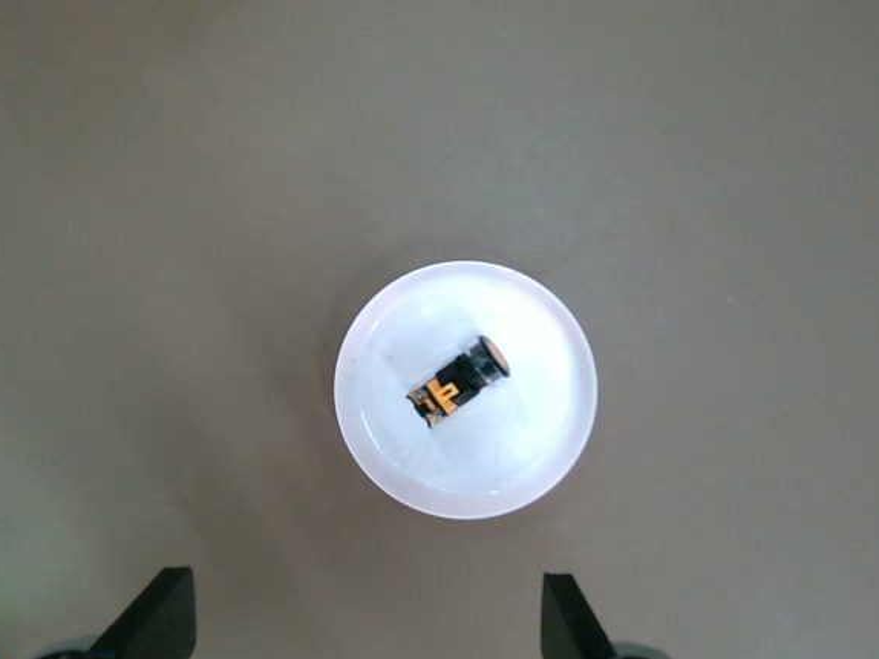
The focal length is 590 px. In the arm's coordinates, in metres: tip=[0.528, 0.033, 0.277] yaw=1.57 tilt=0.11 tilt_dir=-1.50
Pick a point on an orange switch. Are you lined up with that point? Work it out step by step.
Orange switch: at (458, 385)
Where the gripper would land: (431, 413)
Offset right in the image ≈ 0.018 m
Offset up in the image ≈ 0.020 m
Image right, in the arm's axes = (cos(yaw), sin(yaw)) = (cos(1.57), sin(1.57)) = (0.001, 1.000)
Image up, in the arm's axes = (-sin(yaw), cos(yaw)) = (-1.000, 0.001)
Move = offset right × image right + offset up × image up = 0.018 × (0.001, 1.000) + 0.020 × (-1.000, 0.001) = (-0.020, 0.018) m
Goal = tip + move = (0.528, 0.033) + (-0.020, 0.018) = (0.508, 0.051) m
Length of the move = √((-0.020)² + 0.018²) = 0.027 m
Lined up (within 0.02 m)? 0.027 ≥ 0.02, so no
